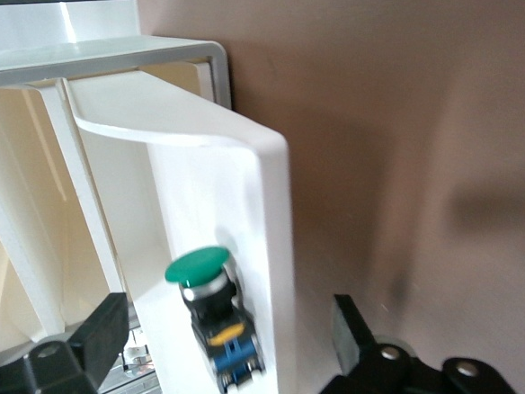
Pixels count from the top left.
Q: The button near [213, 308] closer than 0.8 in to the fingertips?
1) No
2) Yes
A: 1
